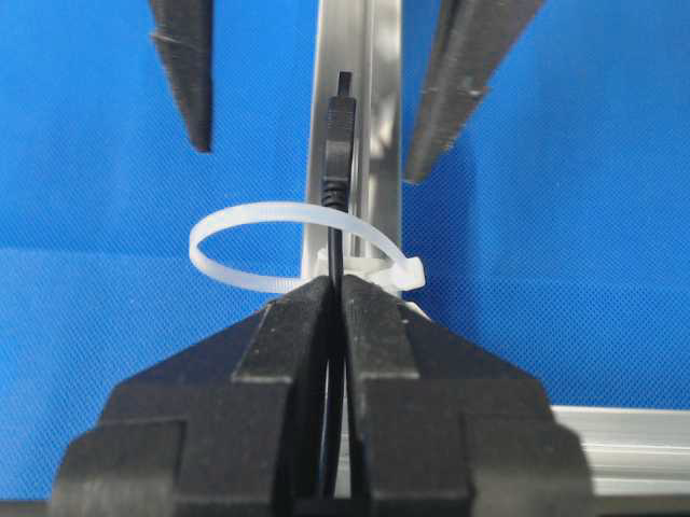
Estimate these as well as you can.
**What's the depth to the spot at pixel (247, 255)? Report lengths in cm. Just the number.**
23.5

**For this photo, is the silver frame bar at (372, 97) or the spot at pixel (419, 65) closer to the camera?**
silver frame bar at (372, 97)

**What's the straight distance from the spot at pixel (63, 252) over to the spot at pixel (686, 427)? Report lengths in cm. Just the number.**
19.7

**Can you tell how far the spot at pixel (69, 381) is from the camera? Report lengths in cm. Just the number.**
21.5

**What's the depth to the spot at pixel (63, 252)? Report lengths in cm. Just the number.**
23.4

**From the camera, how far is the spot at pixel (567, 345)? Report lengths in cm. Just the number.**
22.2

